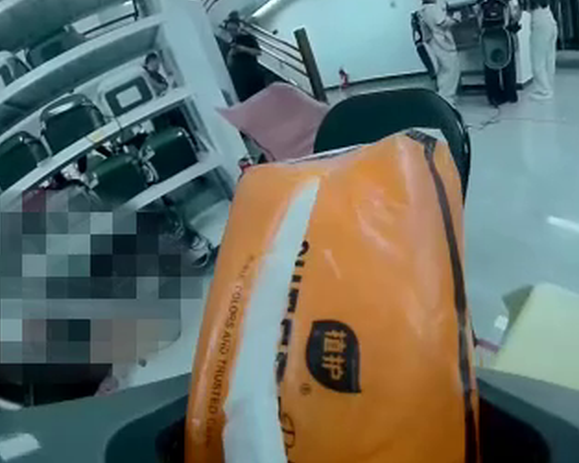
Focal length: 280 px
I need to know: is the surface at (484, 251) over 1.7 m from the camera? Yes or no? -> no
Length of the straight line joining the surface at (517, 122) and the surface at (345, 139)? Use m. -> The vector from the surface at (517, 122) to the surface at (345, 139) has a length of 2.393 m.
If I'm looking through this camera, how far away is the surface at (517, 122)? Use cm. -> The estimated depth of the surface at (517, 122) from the camera is 188.9 cm.
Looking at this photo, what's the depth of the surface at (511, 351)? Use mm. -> The surface at (511, 351) is at a depth of 331 mm.
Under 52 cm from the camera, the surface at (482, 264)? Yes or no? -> no
